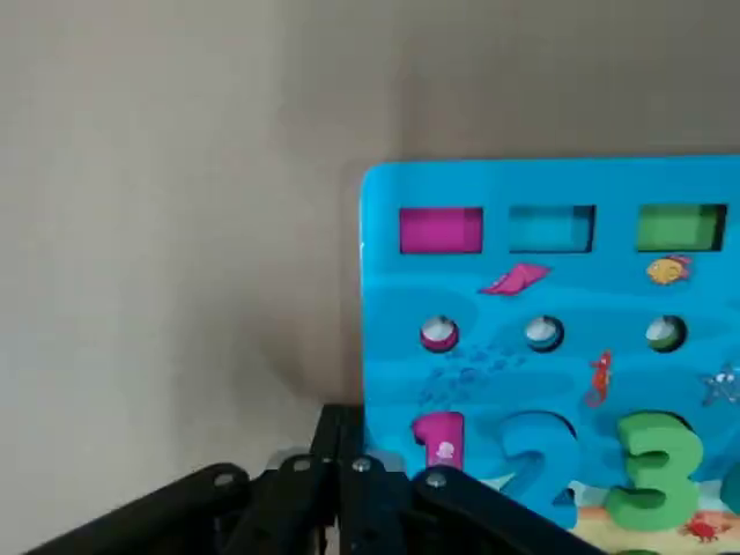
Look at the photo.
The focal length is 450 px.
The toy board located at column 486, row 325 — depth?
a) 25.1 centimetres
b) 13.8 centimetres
b

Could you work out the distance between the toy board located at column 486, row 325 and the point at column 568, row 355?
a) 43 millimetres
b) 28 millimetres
b

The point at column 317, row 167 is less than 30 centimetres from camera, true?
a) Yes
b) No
a

